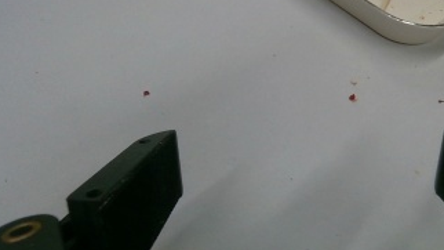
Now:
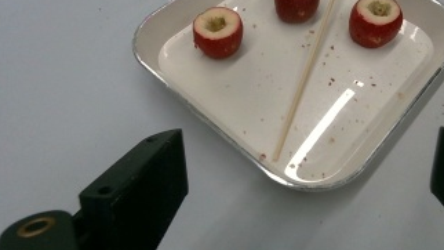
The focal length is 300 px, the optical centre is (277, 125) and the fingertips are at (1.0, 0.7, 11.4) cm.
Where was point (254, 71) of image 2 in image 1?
out of view
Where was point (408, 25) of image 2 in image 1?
out of view
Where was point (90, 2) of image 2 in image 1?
out of view
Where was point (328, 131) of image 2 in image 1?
[417, 13]
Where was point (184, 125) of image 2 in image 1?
[309, 6]
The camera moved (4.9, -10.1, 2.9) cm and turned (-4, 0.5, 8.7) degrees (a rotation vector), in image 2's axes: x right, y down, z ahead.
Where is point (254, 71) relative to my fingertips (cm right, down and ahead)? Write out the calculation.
Match in image 1: out of view, so can't triangulate
Estimated depth: about 17.6 cm
Right of the camera = (x - centre x) * depth / focal length = (254 - 277) * 17.6 / 300 = -1.3 cm
Down from the camera = (y - centre y) * depth / focal length = (71 - 125) * 17.6 / 300 = -3.2 cm
From the fingertips = (right, down, depth) - fingertips = (-1.3, -3.2, 17.6) - (1.0, 0.7, 11.4) = (-2.3, -3.9, 6.2) cm
Would closing now pinch that exact spot? no
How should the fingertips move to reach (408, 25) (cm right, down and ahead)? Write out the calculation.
Match in image 1: out of view, so can't triangulate
Estimated depth: about 19.4 cm
Right of the camera = (x - centre x) * depth / focal length = (408 - 277) * 19.4 / 300 = 8.5 cm
Down from the camera = (y - centre y) * depth / focal length = (25 - 125) * 19.4 / 300 = -6.5 cm
From the fingertips = (right, down, depth) - fingertips = (8.5, -6.5, 19.4) - (1.0, 0.7, 11.4) = (7.5, -7.2, 8.0) cm
Would closing now pinch that exact spot? no
